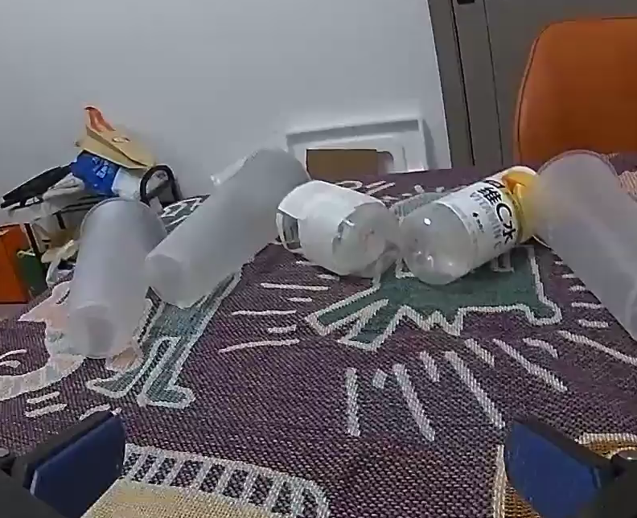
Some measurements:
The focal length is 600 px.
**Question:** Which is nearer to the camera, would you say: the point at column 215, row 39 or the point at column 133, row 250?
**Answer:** the point at column 133, row 250

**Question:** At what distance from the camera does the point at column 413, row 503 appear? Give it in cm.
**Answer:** 27.1 cm

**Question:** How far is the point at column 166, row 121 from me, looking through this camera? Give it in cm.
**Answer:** 208.2 cm

